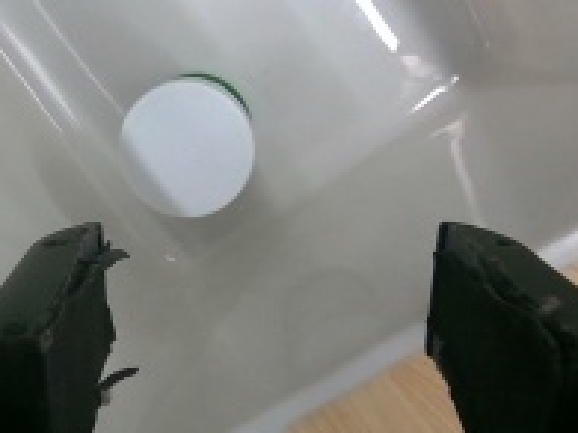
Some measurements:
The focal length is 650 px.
which farther pixel (345, 75) or pixel (558, 194):
Pixel (345, 75)
farther from viewpoint pixel (540, 10) vs pixel (416, 401):
Pixel (416, 401)
camera-to-pixel (502, 90) distance:
220 mm
distance from camera to pixel (508, 137):
188 mm
distance pixel (416, 401) to pixel (508, 137):
137 mm
real distance pixel (345, 75) to pixel (502, 90):
54 mm
estimated depth of pixel (555, 90):
191 mm
